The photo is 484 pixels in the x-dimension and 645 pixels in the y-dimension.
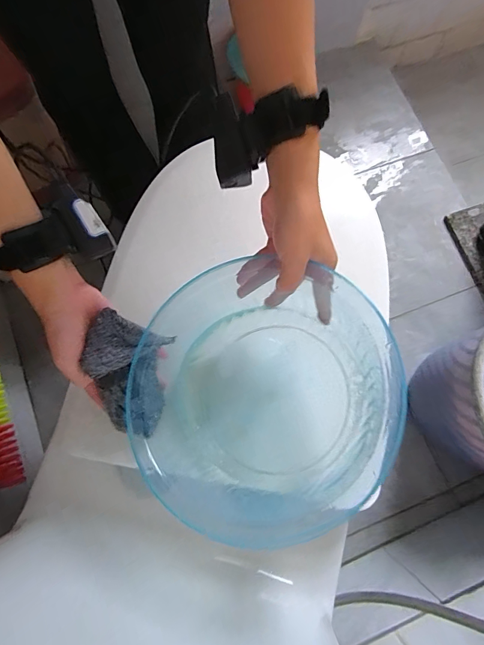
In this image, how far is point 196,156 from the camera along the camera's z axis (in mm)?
506

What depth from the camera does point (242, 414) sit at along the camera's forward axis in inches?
15.46

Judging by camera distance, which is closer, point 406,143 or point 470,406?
point 470,406

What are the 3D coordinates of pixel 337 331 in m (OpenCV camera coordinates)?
(0.097, 0.009, 0.378)

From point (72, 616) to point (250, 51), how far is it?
1.750ft

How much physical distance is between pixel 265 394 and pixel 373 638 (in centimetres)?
46.9

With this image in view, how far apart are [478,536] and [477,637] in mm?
258

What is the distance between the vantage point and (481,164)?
1.289 metres

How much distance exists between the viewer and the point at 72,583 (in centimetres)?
37.8

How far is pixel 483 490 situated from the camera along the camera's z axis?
81.3 cm

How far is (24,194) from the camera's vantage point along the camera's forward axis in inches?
12.61

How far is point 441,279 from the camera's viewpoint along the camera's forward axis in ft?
3.159

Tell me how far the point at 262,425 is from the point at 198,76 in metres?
0.521

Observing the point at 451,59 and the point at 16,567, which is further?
the point at 451,59

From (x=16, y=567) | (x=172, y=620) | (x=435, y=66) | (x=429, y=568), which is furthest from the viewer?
(x=435, y=66)

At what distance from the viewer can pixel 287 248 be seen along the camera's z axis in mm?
311

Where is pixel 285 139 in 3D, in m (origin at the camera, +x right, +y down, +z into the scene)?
(0.034, -0.144, 0.294)

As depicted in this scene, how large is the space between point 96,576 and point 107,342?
0.252m

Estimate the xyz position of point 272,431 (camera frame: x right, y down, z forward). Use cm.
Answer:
(3.2, 11.1, 38.2)

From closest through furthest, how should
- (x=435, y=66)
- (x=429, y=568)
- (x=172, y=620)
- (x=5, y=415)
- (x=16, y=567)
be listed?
(x=16, y=567) < (x=172, y=620) < (x=5, y=415) < (x=429, y=568) < (x=435, y=66)

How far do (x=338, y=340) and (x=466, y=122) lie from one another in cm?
141.0

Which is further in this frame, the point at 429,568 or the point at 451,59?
the point at 451,59

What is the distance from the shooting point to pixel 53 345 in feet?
1.123
